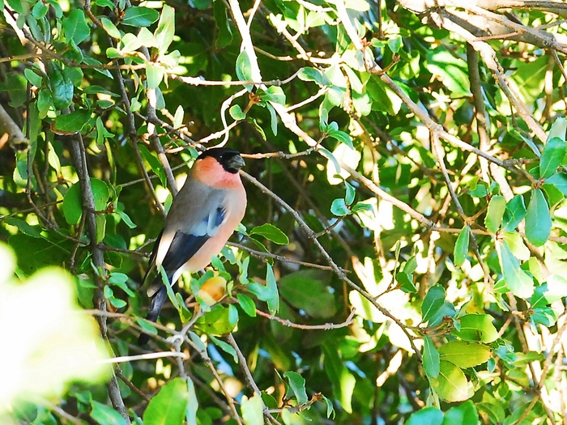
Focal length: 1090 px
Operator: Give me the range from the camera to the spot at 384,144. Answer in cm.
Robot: 80.5 cm
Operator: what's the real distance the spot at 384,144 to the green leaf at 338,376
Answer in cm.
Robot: 17.5 cm
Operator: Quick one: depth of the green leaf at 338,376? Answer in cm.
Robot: 76.5 cm
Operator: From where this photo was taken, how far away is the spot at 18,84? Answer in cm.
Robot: 67.0 cm
